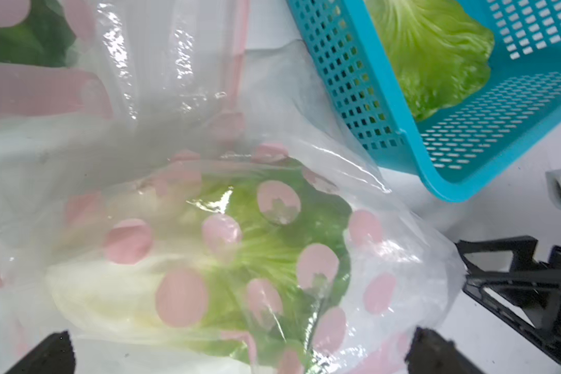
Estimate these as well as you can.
fingertip offset to the cabbage at 437,45: 15.6 cm to the right, then 3.5 cm up, then 22.3 cm forward.
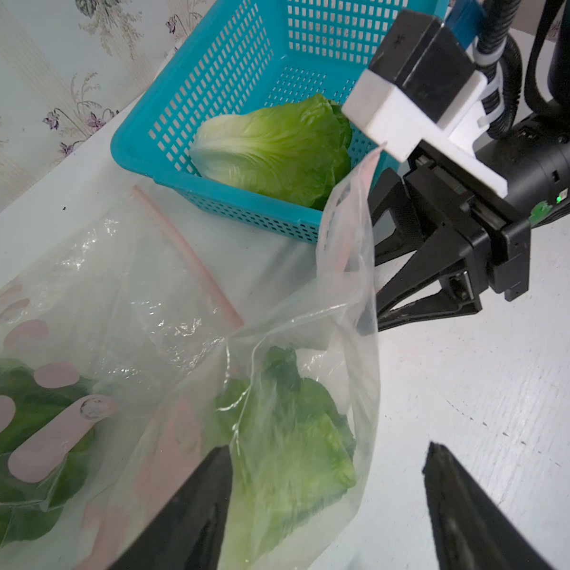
fingertip offset to the leafy cabbage at 276,151: 5.1 cm to the left, then 5.3 cm up, then 26.8 cm forward.
